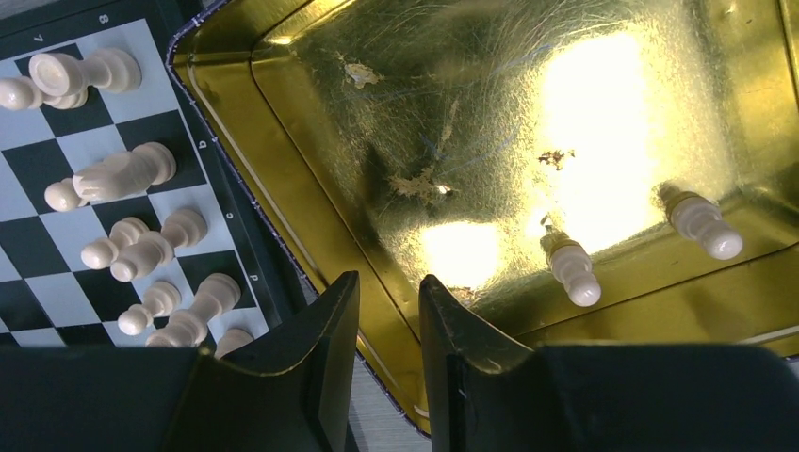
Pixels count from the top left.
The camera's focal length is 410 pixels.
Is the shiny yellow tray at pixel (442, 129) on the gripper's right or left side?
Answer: right
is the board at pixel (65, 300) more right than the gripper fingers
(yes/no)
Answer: No
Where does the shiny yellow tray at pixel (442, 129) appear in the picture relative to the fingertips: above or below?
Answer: Above
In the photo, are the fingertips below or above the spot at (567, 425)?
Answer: Above
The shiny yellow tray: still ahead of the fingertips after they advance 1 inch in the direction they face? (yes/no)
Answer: Yes
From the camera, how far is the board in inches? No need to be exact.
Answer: 8
